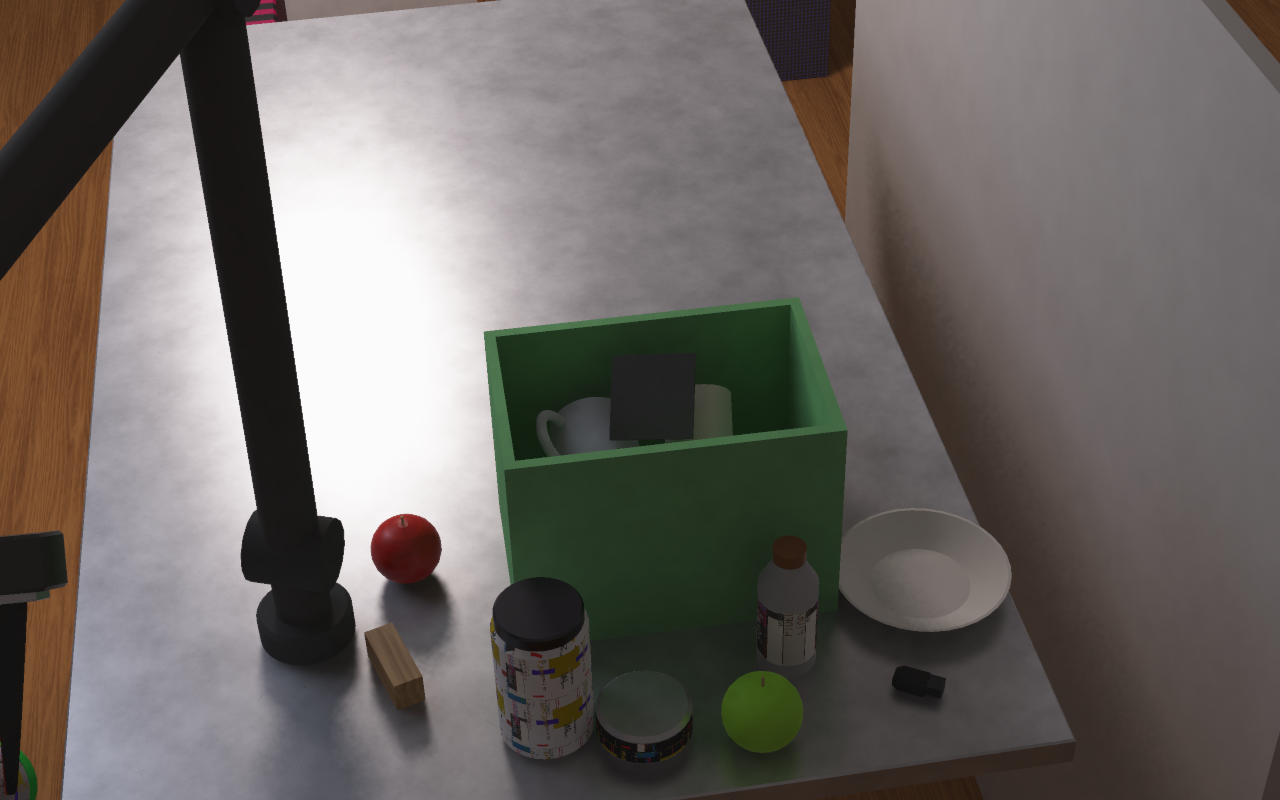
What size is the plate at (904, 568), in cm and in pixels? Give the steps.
Actual size ≈ 16.0 cm
Endpoints: (840, 565), (1010, 574)
Apparent size = √((1010 - 840)² + (574 - 565)²) = 170 px
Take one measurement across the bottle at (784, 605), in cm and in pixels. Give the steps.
Actual size ≈ 5.3 cm
Endpoints: (757, 605), (817, 607)
Apparent size = √((817 - 757)² + (607 - 605)²) = 60 px
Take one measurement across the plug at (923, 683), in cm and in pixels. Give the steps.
Actual size ≈ 4.6 cm
Endpoints: (893, 675), (943, 689)
Apparent size = √((943 - 893)² + (689 - 675)²) = 52 px
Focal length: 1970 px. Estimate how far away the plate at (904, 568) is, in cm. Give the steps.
Depth = focal length × actual size / apparent size = 1970 × 16.0 / 170 = 185.4 cm
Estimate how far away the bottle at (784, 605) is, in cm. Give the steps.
Depth = focal length × actual size / apparent size = 1970 × 5.3 / 60 = 174.0 cm
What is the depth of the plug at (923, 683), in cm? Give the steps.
Depth = focal length × actual size / apparent size = 1970 × 4.6 / 52 = 174.3 cm
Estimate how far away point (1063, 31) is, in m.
2.07
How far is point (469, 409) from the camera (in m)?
2.10
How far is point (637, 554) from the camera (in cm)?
177.0
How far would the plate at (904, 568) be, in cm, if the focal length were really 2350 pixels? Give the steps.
Depth = focal length × actual size / apparent size = 2350 × 16.0 / 170 = 221.2 cm
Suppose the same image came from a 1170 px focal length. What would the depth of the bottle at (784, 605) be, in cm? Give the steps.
Depth = focal length × actual size / apparent size = 1170 × 5.3 / 60 = 103.3 cm
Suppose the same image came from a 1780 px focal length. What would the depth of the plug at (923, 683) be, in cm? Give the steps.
Depth = focal length × actual size / apparent size = 1780 × 4.6 / 52 = 157.5 cm
